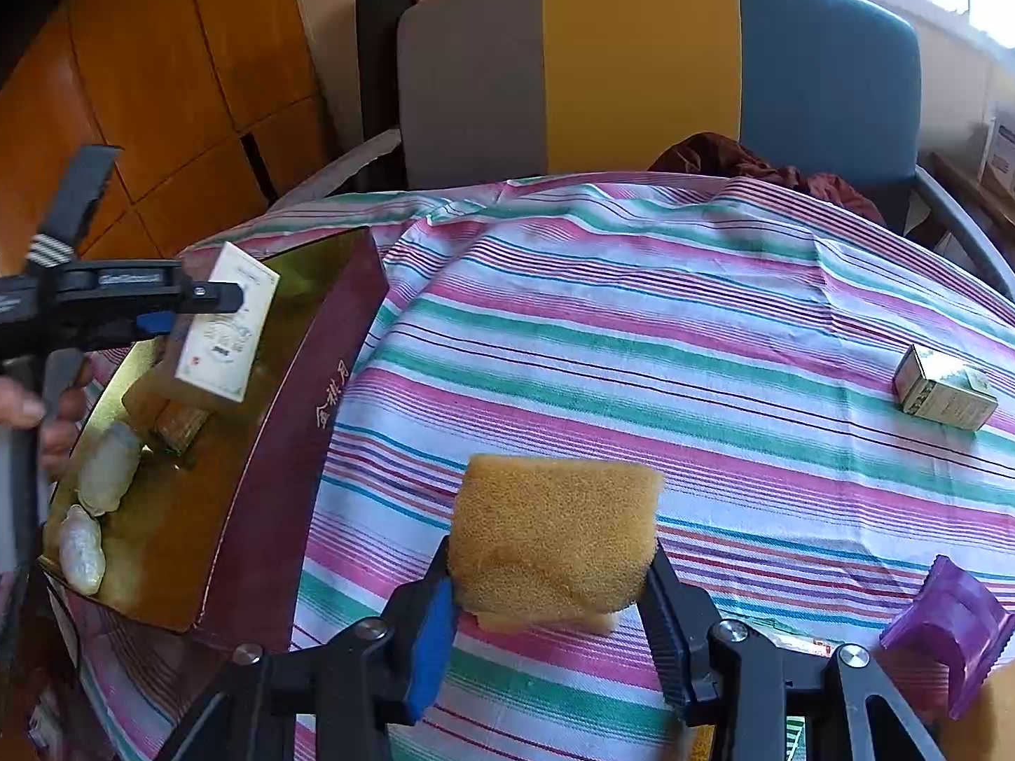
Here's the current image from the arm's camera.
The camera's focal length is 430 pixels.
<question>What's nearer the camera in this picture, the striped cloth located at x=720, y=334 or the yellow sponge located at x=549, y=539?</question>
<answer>I'd say the yellow sponge.</answer>
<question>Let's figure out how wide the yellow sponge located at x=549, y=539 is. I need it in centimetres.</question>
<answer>Something like 5.1 centimetres.</answer>
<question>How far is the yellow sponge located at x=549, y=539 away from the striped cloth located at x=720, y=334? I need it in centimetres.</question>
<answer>It's about 18.5 centimetres.</answer>
